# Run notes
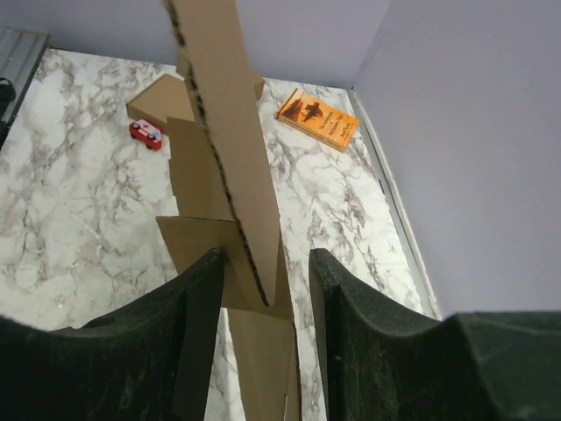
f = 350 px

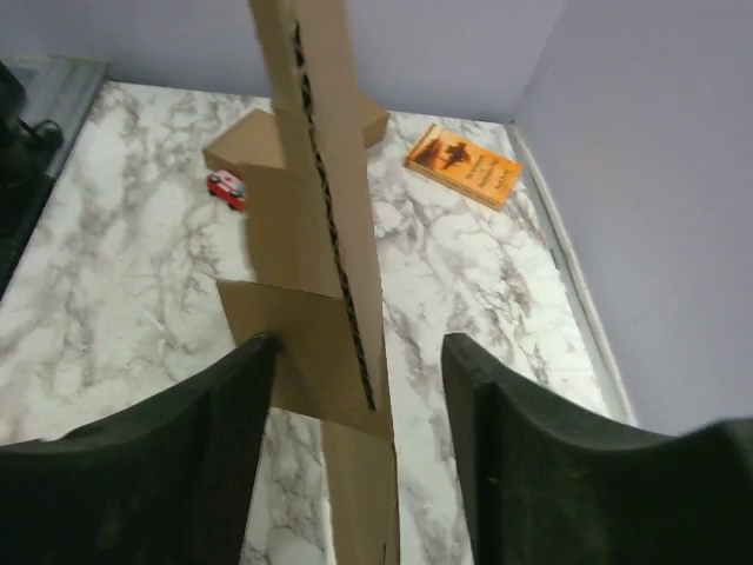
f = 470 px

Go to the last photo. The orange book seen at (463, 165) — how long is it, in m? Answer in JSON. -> {"answer_m": 0.178}
